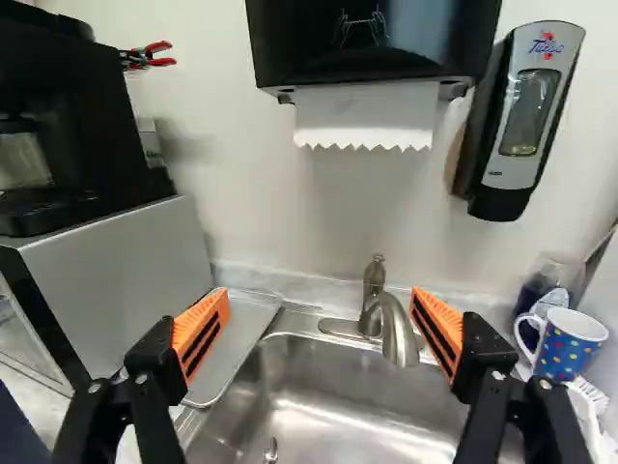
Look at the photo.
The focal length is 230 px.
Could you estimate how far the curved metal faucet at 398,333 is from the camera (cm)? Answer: about 33.0 centimetres
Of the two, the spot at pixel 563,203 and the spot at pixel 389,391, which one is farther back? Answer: the spot at pixel 389,391
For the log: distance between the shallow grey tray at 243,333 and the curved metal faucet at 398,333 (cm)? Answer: about 40.9 centimetres
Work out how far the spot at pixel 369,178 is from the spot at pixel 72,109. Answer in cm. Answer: about 55.4 centimetres
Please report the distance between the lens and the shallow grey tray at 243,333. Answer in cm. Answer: about 58.6 centimetres
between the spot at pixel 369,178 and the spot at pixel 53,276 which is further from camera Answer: the spot at pixel 369,178
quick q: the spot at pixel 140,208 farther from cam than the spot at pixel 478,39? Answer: yep
